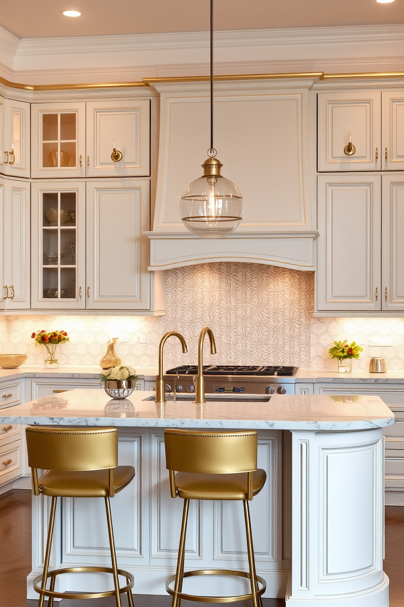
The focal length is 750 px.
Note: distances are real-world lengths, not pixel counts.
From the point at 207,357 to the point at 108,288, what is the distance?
3.32 feet

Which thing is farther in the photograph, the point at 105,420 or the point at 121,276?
the point at 121,276

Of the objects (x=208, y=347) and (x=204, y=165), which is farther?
(x=208, y=347)

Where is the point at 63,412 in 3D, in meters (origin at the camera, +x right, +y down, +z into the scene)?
(-0.66, 0.52, 3.58)

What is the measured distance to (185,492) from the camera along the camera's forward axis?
3287 mm

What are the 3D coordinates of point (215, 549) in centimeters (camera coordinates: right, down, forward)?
(7, 122, 374)

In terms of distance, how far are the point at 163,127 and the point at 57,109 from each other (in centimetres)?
93

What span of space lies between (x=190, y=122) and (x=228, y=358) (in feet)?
6.25

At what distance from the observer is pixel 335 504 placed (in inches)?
134

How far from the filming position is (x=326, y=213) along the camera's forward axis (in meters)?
5.72

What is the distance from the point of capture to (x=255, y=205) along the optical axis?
5646 mm

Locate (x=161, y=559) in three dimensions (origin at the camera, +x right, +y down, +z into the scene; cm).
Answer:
(-20, 129, 380)

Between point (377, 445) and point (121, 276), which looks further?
point (121, 276)

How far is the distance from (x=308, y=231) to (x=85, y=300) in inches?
72.9

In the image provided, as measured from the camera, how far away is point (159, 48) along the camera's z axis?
593 centimetres

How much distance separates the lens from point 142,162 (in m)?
5.95

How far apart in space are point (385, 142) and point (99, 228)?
7.61 feet

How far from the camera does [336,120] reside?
5.71 m

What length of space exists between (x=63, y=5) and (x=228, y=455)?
3.60 meters

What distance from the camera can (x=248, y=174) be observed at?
566cm

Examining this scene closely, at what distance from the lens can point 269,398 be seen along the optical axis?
4.07m
